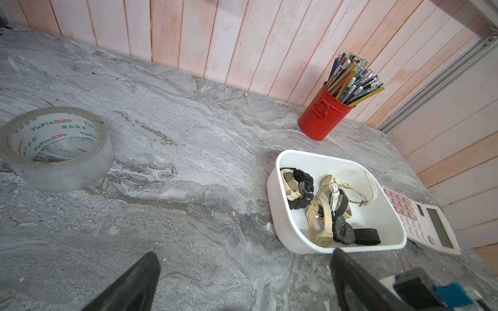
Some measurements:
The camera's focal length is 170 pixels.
the tape roll at (44, 125) forward separation from the jaw tips along the approach axis:
15.7 centimeters
the tape roll at (44, 125) lateral offset from the fingertips:
left by 25.8 centimeters
Tool tip up/down in camera frame to the tape roll at (44, 125):
up
